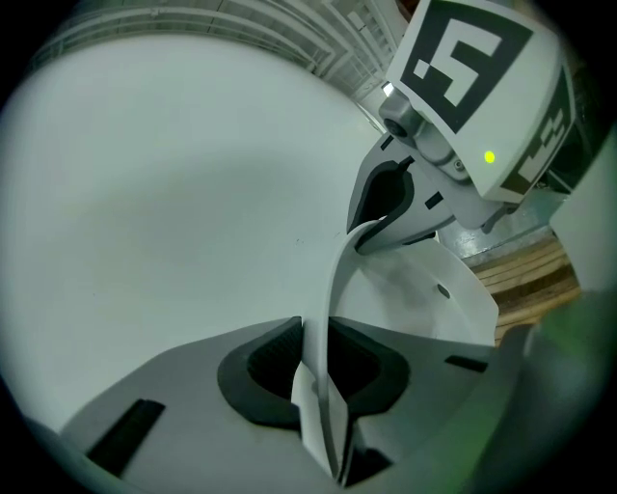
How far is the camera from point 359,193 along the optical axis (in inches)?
5.74

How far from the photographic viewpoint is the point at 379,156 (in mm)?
116

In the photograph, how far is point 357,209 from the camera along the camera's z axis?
15.3cm

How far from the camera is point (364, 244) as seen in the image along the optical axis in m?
0.14

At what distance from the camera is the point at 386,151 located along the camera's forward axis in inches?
4.26
